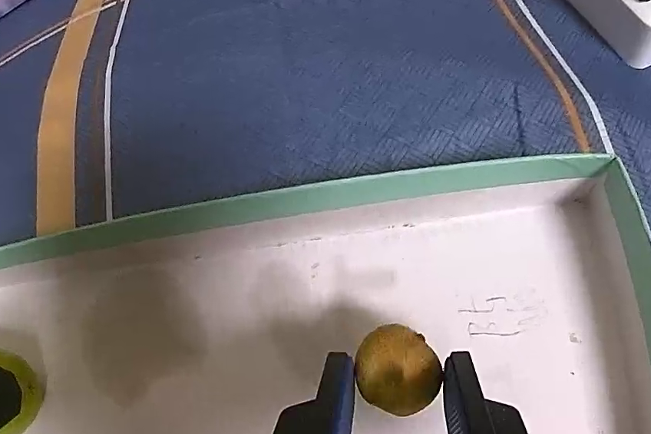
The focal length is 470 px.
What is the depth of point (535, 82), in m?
0.175
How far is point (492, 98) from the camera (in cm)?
17.4
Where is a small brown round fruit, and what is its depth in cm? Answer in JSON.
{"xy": [397, 367], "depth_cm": 11.1}
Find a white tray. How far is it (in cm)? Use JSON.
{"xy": [171, 332], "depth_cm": 15.2}
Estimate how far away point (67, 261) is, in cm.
15.0
